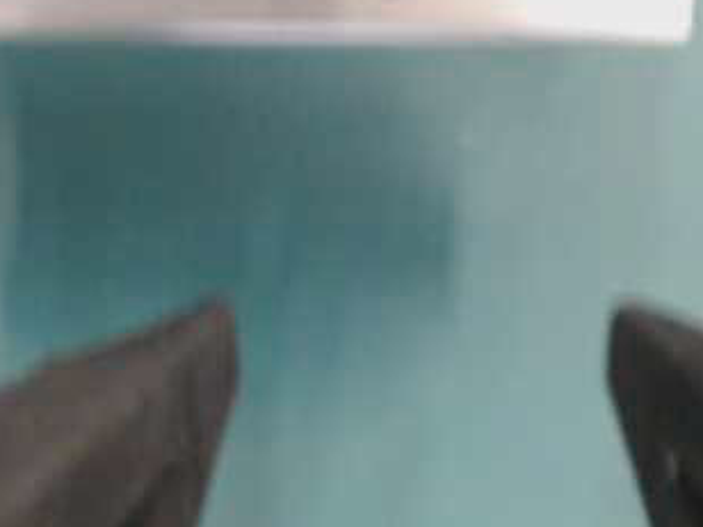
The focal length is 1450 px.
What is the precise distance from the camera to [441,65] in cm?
17.3

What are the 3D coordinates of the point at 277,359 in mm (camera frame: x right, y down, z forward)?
(-9, 12, 182)

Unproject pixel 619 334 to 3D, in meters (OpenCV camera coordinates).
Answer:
(0.031, 0.008, 0.165)

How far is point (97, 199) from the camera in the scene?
0.173m

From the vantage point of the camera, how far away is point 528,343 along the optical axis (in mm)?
185

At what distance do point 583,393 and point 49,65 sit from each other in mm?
78

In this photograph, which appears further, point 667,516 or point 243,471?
point 243,471

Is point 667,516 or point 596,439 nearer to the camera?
point 667,516

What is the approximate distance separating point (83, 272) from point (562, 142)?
0.060 meters

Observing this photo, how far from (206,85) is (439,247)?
35 millimetres

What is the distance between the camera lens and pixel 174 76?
170 millimetres

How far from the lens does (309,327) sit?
0.593 ft

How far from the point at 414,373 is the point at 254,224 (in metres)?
0.028

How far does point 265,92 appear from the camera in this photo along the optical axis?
0.171 metres

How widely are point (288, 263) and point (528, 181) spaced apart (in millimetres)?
31

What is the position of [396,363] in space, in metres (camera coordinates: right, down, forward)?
(0.006, 0.013, 0.184)

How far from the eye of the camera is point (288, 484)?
0.187 m

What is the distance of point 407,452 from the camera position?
187mm

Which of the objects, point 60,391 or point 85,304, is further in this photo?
point 85,304

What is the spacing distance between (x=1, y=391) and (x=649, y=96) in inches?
3.46

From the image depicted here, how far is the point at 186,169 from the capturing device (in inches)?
6.81
